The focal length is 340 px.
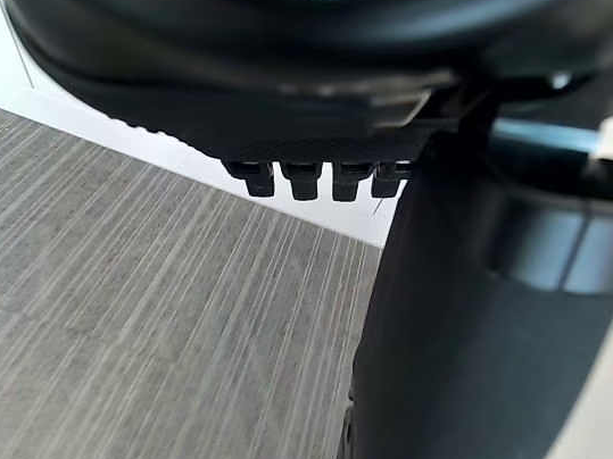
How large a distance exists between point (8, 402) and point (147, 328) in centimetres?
20.6

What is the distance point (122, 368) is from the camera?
1.838 ft

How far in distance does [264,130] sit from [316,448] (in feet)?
2.040

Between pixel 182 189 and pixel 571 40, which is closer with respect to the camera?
pixel 571 40

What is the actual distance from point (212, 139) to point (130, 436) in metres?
0.602

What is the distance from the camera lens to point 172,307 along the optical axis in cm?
63.9

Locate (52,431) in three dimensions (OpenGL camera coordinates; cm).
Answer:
(-37.0, -29.5, -48.9)

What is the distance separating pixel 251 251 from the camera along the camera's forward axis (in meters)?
0.753

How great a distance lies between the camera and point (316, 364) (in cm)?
63.6

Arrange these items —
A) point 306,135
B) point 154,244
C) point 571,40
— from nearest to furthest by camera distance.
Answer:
point 571,40
point 306,135
point 154,244

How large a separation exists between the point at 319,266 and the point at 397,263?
0.714 metres

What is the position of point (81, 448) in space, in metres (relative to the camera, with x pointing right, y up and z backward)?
(-0.327, -0.318, -0.485)

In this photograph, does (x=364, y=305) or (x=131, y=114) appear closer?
(x=131, y=114)

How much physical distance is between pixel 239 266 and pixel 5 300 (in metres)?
0.390

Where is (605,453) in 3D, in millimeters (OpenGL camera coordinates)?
(430, -322, -448)

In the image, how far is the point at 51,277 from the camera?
0.619m

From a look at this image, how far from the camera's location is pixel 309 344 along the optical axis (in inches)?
25.78

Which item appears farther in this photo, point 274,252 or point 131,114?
point 274,252

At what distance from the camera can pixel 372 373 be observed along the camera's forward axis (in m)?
0.066

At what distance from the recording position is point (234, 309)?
2.181 ft

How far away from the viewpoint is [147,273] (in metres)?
0.668

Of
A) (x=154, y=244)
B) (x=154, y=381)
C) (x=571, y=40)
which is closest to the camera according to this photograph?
(x=571, y=40)

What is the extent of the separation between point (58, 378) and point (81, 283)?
167 mm
